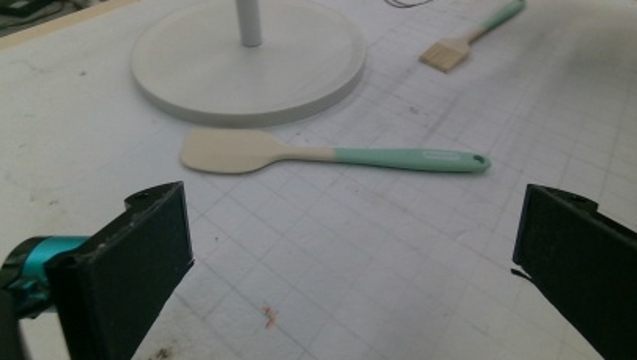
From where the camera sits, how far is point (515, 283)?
0.18 metres

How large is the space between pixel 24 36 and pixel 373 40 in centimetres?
34.0

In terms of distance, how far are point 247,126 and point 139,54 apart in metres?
0.13

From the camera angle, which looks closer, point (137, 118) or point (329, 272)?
point (329, 272)

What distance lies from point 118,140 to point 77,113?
51mm

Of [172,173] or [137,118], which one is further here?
[137,118]

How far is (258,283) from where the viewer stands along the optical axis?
0.578 feet

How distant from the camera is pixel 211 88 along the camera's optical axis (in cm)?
26.4

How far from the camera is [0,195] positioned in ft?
0.68

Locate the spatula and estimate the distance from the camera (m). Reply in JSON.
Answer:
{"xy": [331, 153], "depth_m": 0.229}

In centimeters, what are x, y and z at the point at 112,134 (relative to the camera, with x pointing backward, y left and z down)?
(-24.3, 14.8, -3.3)

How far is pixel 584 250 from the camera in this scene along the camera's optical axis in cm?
7.6

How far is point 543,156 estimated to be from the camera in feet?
0.79

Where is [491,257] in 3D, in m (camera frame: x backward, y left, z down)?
(-0.190, -0.096, 0.043)

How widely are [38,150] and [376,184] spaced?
0.23 metres

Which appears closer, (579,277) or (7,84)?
(579,277)

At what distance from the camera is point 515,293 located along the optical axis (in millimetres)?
177

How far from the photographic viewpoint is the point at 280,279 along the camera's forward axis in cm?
17.8
